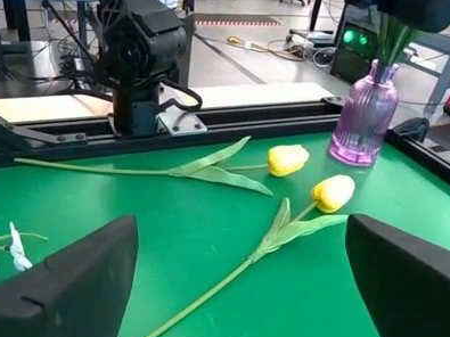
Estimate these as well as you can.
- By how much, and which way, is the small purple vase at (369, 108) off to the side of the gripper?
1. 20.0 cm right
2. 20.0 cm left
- 1.
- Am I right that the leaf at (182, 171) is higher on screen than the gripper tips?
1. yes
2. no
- 1.
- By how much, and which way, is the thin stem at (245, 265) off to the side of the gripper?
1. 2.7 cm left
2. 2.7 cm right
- 2.
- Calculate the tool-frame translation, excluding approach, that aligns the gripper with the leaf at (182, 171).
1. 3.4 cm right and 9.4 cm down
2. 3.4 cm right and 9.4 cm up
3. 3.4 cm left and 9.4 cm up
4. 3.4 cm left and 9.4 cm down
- 4.
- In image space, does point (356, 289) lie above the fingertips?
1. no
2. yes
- 1.
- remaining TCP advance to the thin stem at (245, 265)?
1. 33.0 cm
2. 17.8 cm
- 2.
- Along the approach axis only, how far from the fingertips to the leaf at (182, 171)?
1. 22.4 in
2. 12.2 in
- 2.
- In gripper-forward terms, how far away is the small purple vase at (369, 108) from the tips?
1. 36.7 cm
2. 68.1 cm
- 1.
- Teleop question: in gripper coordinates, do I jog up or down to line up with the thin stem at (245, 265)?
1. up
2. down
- 2.
